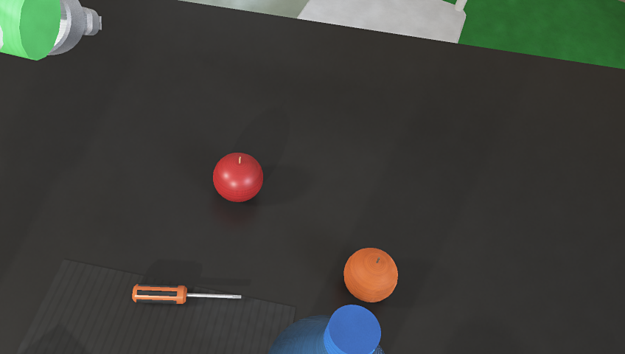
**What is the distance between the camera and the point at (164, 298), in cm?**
60.7

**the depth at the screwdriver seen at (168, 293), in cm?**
60.6

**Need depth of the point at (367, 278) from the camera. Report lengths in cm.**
62.4

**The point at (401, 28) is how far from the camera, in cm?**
154.2

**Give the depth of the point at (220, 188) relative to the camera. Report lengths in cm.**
69.3

